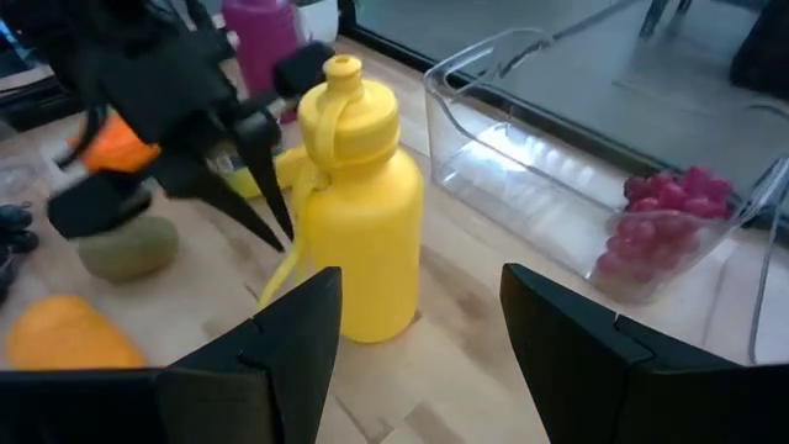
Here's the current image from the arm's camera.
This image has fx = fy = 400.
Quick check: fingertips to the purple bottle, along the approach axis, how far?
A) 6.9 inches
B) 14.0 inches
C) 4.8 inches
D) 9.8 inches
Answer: B) 14.0 inches
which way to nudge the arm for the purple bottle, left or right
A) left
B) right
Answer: A) left
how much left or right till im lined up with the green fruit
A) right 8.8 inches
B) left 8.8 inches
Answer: B) left 8.8 inches
